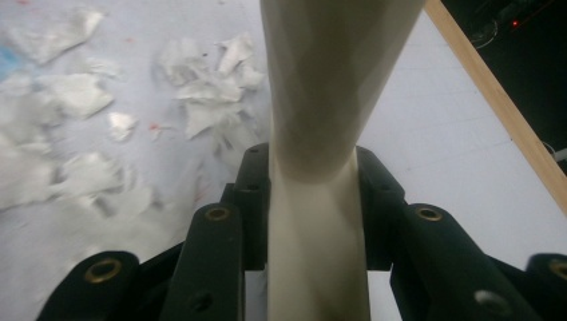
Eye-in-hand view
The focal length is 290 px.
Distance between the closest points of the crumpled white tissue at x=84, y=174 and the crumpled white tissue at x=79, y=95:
0.021 metres
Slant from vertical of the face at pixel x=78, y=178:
88 degrees
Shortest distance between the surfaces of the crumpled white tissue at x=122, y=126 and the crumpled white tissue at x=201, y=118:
0.025 metres
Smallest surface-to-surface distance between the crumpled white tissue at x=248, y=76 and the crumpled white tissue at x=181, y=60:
0.019 metres
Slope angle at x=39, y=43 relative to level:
1 degree
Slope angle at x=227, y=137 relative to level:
0 degrees
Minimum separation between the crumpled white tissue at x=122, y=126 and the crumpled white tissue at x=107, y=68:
0.022 metres
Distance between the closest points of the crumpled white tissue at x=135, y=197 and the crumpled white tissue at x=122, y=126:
0.015 metres
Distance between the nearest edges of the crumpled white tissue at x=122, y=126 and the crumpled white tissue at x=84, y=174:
0.011 metres
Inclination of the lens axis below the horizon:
56 degrees
